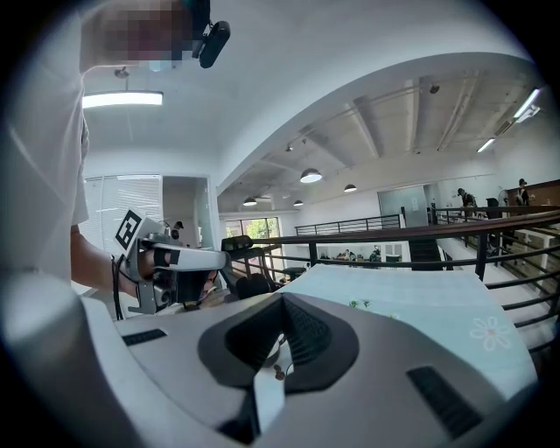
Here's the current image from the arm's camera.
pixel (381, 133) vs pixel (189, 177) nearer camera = pixel (189, 177)
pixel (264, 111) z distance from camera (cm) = 144
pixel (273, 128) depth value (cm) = 132
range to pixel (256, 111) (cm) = 156
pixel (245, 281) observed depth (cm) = 119
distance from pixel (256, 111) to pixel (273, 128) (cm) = 64
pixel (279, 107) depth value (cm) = 124
